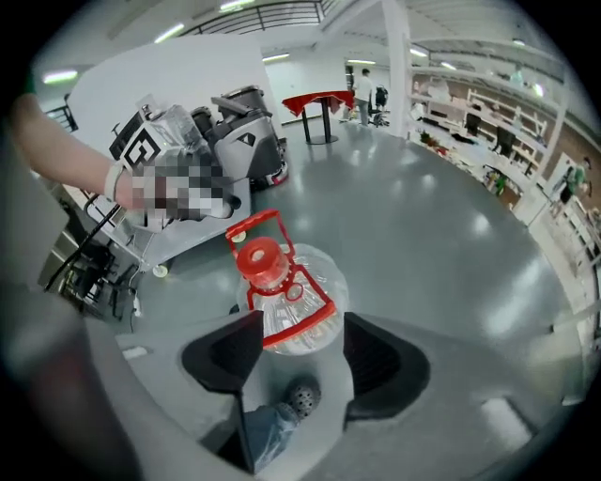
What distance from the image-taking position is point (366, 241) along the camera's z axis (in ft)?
2.514

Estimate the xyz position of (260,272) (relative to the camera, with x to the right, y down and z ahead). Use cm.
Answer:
(-4.9, 3.4, 16.1)

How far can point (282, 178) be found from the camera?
4.396 ft

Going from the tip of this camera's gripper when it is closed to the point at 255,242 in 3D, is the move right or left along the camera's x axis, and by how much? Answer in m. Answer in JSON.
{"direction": "left", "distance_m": 0.056}

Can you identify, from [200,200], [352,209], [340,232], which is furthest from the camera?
[352,209]

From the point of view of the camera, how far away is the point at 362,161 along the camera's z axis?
138.4 cm

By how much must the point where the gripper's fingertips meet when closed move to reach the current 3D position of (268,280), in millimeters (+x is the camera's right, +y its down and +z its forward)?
(-36, -7, 65)

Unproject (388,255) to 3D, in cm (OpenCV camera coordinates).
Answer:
(45.7, 6.1, 68.9)

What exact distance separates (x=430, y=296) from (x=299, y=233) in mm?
796

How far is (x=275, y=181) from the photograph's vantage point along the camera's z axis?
1.310m

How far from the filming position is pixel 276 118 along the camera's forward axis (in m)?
2.034

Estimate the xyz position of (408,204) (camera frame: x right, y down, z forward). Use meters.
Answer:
(0.776, -0.287, 0.876)

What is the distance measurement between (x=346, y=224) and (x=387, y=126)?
195.62 inches

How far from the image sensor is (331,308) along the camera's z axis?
5.48 inches

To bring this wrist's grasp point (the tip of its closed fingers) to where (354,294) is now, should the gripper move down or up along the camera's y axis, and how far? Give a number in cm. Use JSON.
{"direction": "down", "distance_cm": 18.0}

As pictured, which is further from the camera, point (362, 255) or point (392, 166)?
point (392, 166)

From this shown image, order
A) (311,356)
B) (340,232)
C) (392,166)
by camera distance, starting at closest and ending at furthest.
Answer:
(311,356)
(340,232)
(392,166)

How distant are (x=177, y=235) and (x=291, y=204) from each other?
3.097 feet

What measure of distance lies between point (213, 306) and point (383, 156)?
2147 mm

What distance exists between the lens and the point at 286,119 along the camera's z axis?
12.858 ft

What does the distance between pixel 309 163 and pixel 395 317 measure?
164.4cm

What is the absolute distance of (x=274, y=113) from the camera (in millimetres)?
1931

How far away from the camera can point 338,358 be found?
0.483 m

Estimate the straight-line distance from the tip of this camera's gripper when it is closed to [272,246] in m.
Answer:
0.094

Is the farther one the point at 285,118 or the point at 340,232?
the point at 285,118

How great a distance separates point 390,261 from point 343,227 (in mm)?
337

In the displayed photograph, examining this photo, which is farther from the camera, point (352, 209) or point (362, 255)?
point (352, 209)
